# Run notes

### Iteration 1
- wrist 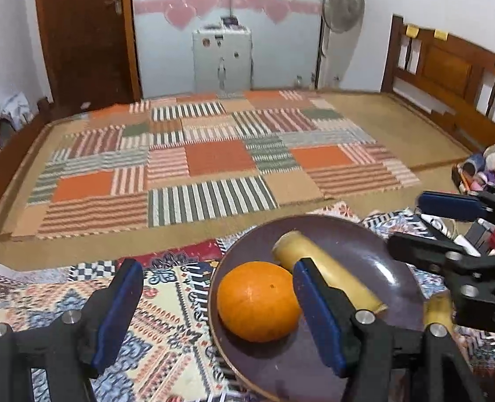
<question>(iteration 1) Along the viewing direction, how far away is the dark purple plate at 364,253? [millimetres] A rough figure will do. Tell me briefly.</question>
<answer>It's about 259 mm away.</answer>

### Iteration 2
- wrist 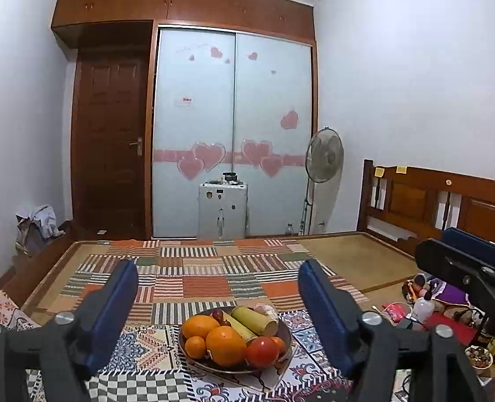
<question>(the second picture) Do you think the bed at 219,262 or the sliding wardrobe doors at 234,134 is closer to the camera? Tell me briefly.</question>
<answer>Looks like the bed.</answer>
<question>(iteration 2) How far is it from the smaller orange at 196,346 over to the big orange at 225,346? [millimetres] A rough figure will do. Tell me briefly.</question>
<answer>Just about 50 mm.</answer>
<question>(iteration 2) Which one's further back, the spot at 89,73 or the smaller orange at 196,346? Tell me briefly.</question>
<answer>The spot at 89,73 is the more distant one.</answer>
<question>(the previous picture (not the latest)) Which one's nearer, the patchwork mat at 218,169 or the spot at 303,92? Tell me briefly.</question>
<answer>The patchwork mat at 218,169 is nearer the lens.</answer>
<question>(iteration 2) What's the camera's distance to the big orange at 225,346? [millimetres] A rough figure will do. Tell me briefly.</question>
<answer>350 mm, roughly.</answer>
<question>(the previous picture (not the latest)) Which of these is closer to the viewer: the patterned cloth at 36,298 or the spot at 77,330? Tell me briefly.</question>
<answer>The spot at 77,330, I think.</answer>
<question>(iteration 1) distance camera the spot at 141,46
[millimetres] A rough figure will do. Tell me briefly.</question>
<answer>1594 mm from the camera.</answer>
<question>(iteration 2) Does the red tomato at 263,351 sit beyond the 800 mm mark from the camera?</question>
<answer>no</answer>
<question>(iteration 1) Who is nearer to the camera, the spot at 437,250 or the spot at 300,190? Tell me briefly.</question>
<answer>Going with the spot at 437,250.</answer>
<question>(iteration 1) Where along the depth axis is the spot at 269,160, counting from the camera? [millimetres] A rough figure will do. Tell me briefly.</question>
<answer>Roughly 765 mm.</answer>
